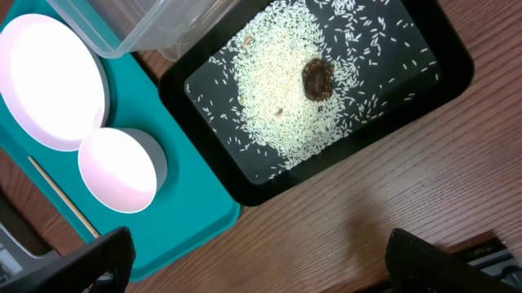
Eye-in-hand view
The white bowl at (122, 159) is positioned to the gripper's left.
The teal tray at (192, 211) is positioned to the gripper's left.
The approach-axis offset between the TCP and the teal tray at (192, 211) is 243 mm.
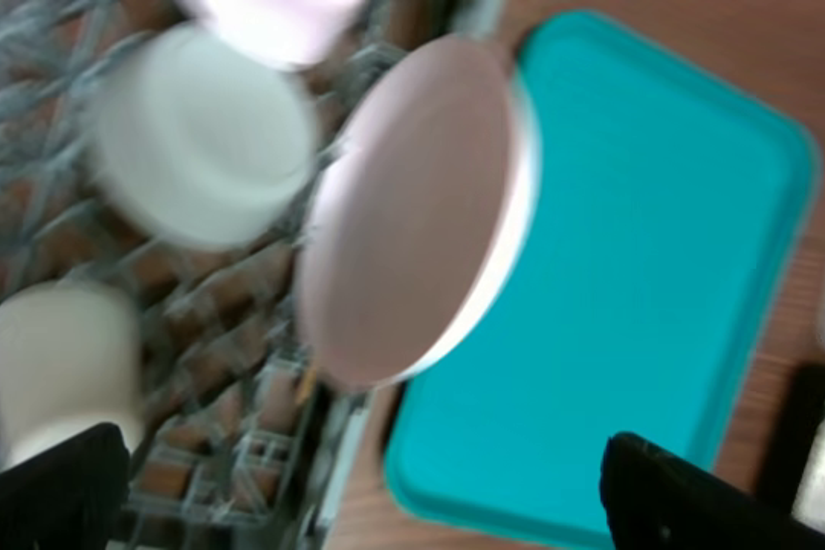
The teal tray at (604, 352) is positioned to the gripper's right.
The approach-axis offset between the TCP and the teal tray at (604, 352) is 283 mm.
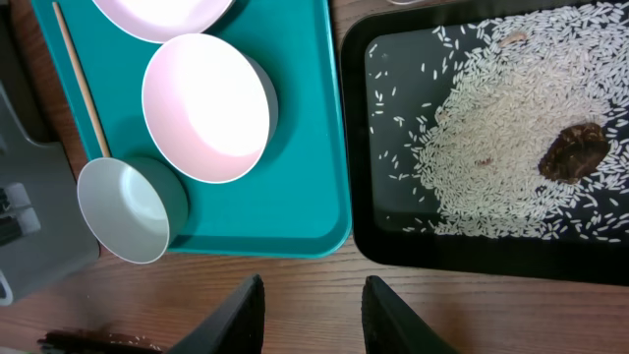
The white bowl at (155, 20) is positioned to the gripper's left.
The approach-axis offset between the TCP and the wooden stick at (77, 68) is 286 mm.
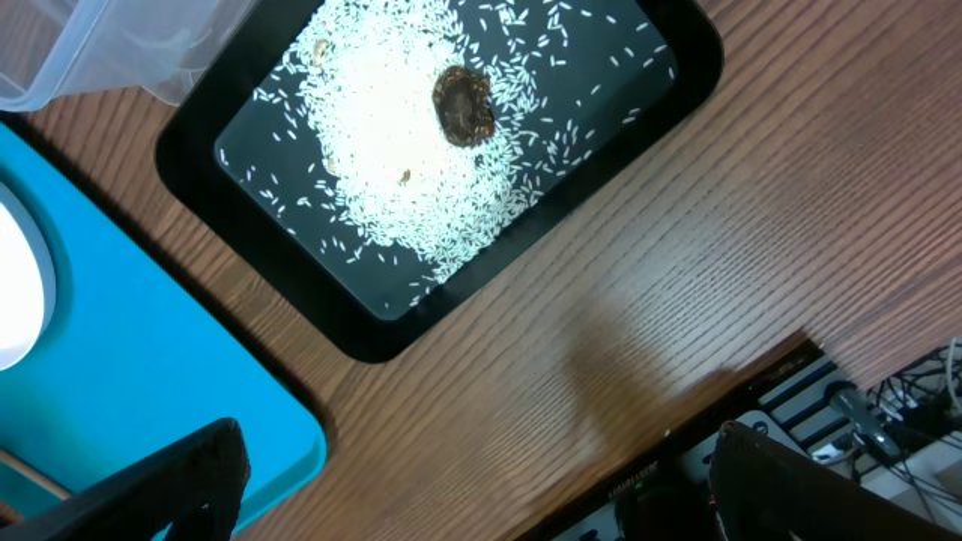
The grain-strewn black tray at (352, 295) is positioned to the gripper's left.
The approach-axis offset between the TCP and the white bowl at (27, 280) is 241 mm.
